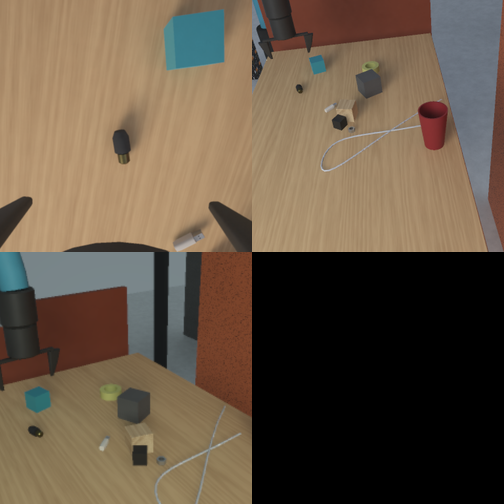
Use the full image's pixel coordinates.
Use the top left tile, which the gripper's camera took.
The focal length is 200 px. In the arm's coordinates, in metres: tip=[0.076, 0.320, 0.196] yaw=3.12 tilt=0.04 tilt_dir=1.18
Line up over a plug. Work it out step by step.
Plug: at (122, 146)
Where the gripper would land: (123, 144)
Error right in the image: about -0.002 m
Error up in the image: about -0.001 m
Image right, in the arm's axes = (cos(yaw), sin(yaw)) = (cos(3.12), sin(3.12)) = (-1.000, 0.022)
Image up, in the arm's axes = (-sin(yaw), cos(yaw)) = (-0.022, -1.000)
Move = error right * image right + error up * image up = -0.002 * (-1.000, 0.022) + (-0.001) * (-0.022, -1.000) = (0.002, 0.001) m
New position = tip + move = (0.076, 0.320) + (0.002, 0.001) = (0.078, 0.321) m
Distance to move = sqrt(0.002^2 + 0.001^2) = 0.002 m
Lined up to begin with (within 0.02 m)? 0.002 < 0.02, so yes
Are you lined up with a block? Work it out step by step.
Block: at (194, 39)
Where the gripper would land: (123, 144)
Error right in the image: about 0.056 m
Error up in the image: about 0.100 m
Image right, in the arm's axes = (cos(yaw), sin(yaw)) = (cos(3.12), sin(3.12)) = (-1.000, 0.022)
Image up, in the arm's axes = (-sin(yaw), cos(yaw)) = (-0.022, -1.000)
Move = error right * image right + error up * image up = 0.056 * (-1.000, 0.022) + 0.100 * (-0.022, -1.000) = (-0.058, -0.099) m
New position = tip + move = (0.076, 0.320) + (-0.058, -0.099) = (0.018, 0.221) m
Distance to move = sqrt((-0.058)^2 + (-0.099)^2) = 0.115 m
Lined up (within 0.02 m)? 0.115 >= 0.02, so no
